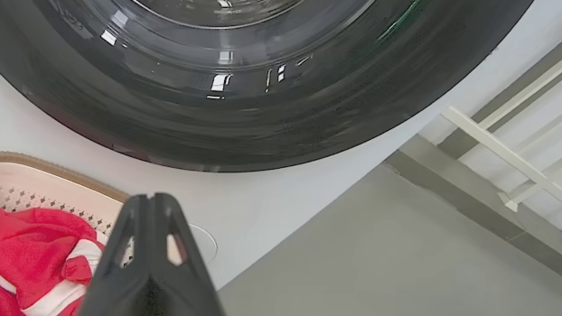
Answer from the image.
distance from camera to the point at [335, 74] ... 44 centimeters
distance between the point at [485, 171] and the point at [550, 116] ... 26 centimeters
the point at [335, 74] to the point at [83, 159] straight line ... 29 centimeters
the point at [485, 171] vs the point at [266, 68] depth delta ... 134 centimeters
the point at [147, 41]-the point at [550, 116] closer to camera ... The point at [147, 41]
the point at [83, 159] distance to camera ... 47 centimeters
the point at [466, 50] camera depth ... 41 centimeters
